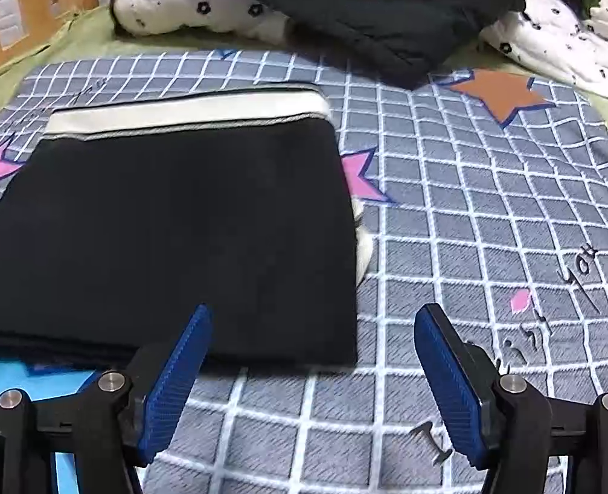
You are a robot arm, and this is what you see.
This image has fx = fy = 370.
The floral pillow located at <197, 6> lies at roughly 53 cm from the camera.
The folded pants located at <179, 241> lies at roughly 24 cm from the camera.
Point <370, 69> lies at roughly 50 cm from the camera.
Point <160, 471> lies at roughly 17 cm from the camera.
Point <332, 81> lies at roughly 48 cm from the camera.
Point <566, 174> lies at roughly 36 cm from the camera.
